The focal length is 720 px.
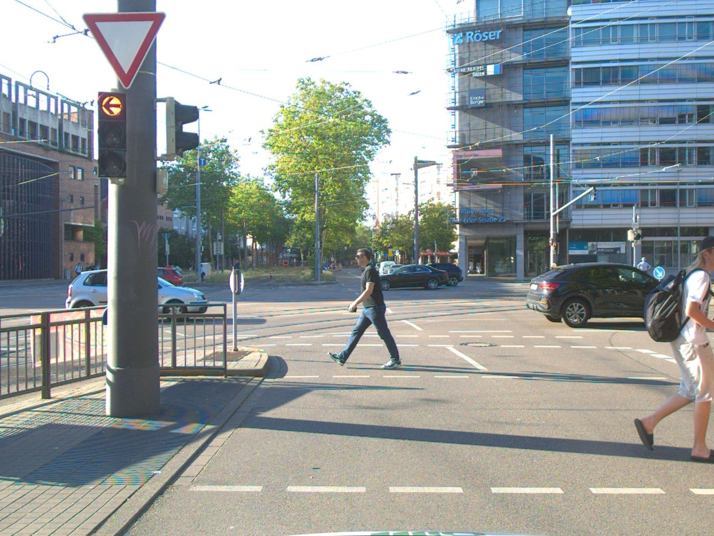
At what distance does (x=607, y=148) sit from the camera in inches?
2327

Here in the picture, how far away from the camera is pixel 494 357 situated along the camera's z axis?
40.1 feet

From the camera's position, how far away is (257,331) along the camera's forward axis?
1755 centimetres

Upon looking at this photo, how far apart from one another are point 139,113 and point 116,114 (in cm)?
21

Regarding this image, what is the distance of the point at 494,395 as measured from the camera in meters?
8.60

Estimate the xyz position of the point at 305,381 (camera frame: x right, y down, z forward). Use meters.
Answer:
(-0.68, 1.45, 9.69)

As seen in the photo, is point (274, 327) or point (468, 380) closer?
point (468, 380)

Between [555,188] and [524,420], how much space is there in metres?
53.2

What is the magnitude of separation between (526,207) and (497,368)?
54821 millimetres

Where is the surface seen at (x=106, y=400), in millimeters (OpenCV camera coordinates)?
(-2836, 1432, 8335)

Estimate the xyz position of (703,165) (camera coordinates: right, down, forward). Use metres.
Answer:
(28.46, -7.96, 57.82)

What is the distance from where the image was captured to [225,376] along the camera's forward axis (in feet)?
32.8

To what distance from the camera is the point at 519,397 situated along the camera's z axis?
8.44m

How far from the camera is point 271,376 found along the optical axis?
10.3 m

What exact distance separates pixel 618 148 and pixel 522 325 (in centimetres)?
4566

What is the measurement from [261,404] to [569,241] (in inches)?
2264

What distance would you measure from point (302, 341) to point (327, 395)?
6.46m

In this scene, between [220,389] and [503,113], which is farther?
[503,113]

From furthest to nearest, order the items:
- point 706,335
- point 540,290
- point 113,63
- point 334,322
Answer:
point 334,322 > point 540,290 > point 113,63 > point 706,335

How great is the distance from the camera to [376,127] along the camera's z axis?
72.8 metres

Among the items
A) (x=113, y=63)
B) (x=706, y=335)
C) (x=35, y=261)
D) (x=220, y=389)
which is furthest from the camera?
(x=35, y=261)

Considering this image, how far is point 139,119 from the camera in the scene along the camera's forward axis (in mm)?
7394
